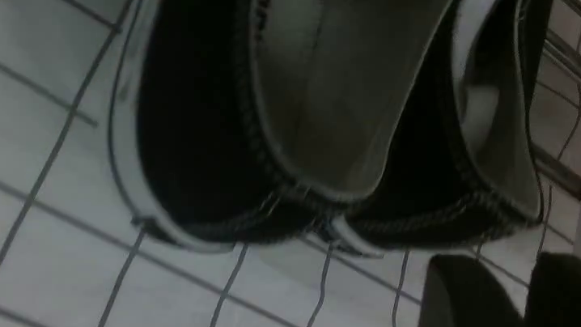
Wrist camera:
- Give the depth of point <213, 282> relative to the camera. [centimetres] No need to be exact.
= 33
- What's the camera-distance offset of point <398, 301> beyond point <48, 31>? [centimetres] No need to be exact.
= 10
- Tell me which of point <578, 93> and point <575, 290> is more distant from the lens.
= point <578, 93>
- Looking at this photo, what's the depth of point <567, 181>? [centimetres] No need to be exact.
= 49
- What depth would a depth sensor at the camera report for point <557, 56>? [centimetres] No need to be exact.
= 50
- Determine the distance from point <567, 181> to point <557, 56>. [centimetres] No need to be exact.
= 8
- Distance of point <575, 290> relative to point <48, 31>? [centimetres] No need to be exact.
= 25
